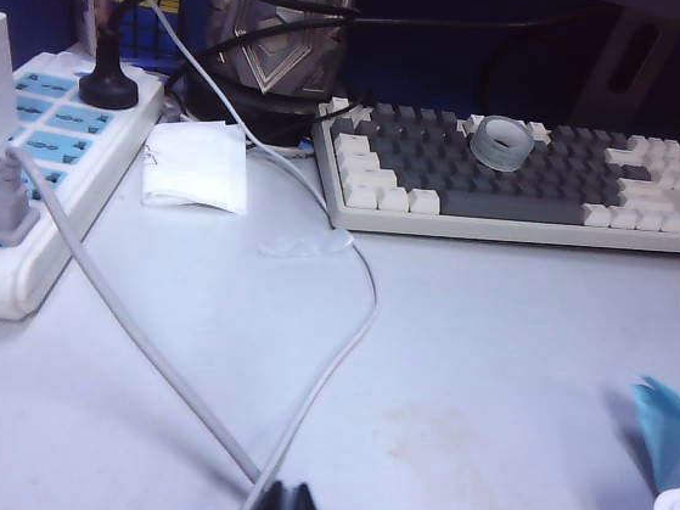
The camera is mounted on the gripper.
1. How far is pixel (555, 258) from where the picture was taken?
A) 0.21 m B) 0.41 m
B) 0.41 m
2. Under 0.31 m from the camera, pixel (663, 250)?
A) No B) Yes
A) No
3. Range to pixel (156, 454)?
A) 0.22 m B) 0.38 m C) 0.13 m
A) 0.22 m
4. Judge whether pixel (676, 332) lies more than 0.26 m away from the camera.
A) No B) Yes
B) Yes
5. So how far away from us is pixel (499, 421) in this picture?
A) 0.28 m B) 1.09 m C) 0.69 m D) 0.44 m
A) 0.28 m
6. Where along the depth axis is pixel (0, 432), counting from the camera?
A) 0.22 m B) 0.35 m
A) 0.22 m
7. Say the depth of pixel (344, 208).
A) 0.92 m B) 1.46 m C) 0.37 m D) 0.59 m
C) 0.37 m
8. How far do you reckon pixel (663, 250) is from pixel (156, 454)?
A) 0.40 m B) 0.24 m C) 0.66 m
A) 0.40 m
